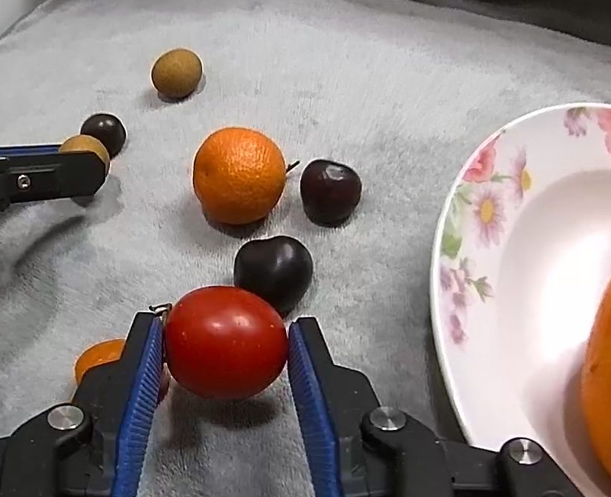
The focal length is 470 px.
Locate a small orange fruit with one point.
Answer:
[98, 359]

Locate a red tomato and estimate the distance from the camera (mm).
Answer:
(226, 353), 112 mm

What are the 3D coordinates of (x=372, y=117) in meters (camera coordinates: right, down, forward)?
(0.033, -0.061, 0.216)

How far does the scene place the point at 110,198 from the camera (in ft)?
0.654

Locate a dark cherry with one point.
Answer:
(271, 272)

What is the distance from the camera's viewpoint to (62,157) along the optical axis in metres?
0.158

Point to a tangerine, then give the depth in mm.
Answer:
[239,175], 166 mm

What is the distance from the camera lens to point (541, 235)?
15.7 cm

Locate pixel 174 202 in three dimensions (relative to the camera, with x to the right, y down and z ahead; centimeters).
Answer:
(-5.6, -2.0, 19.5)

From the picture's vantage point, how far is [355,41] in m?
0.256

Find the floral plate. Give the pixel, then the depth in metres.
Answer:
(522, 248), 0.152 metres

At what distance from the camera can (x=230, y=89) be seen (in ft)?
0.785

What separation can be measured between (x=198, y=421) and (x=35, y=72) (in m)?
0.280

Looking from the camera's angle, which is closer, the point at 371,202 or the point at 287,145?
the point at 371,202

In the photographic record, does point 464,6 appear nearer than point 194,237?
No

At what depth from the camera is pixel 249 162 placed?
16.7cm

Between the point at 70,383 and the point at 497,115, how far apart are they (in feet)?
0.714

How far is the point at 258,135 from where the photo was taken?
0.175 meters

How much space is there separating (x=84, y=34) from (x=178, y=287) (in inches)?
9.96

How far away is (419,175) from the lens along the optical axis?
0.630 feet

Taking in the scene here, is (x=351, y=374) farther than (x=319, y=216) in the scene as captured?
No

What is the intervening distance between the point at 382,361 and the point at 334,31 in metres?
0.203
